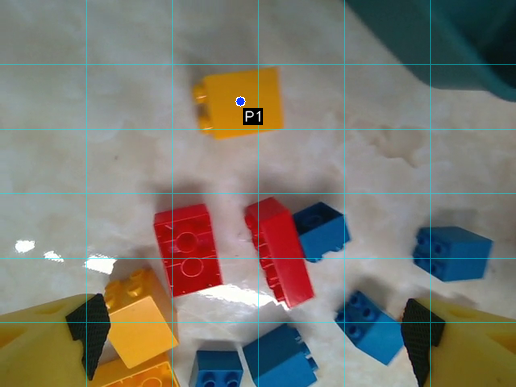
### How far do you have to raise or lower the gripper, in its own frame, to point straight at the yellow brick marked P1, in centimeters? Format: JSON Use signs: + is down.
{"down_cm": -4.5}

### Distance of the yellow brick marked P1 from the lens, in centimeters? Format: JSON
{"answer_cm": 16.0}

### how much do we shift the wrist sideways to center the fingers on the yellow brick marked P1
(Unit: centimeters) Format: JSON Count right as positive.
{"right_cm": -0.8}

